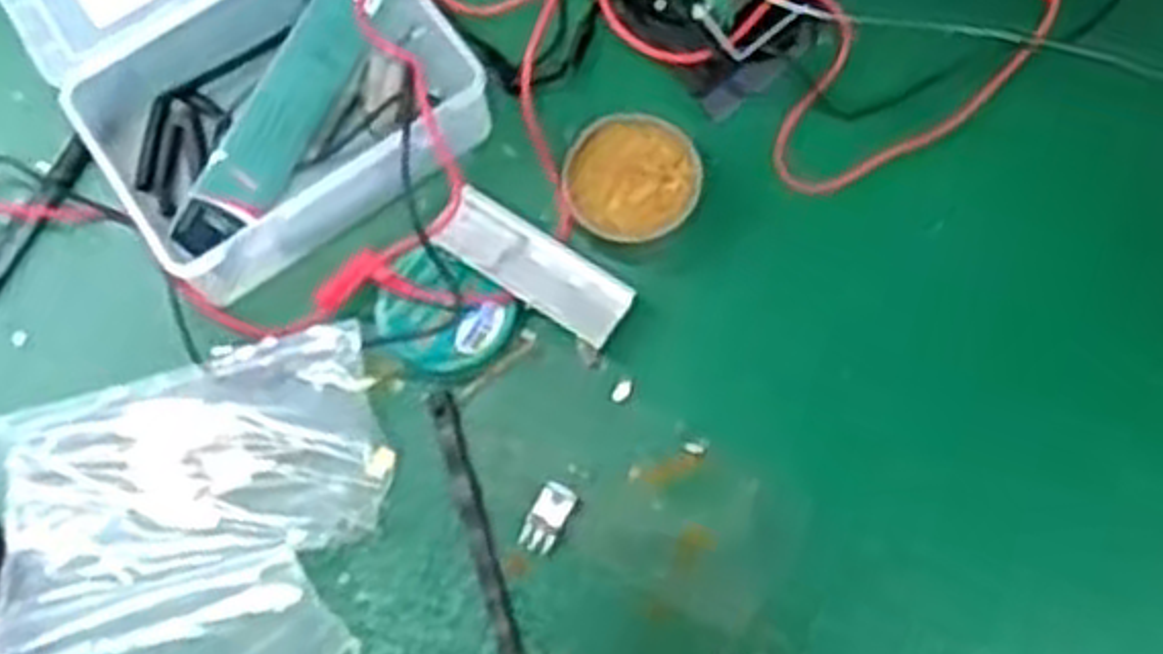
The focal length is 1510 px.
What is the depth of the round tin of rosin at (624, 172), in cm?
72.1
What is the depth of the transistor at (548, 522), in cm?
66.6
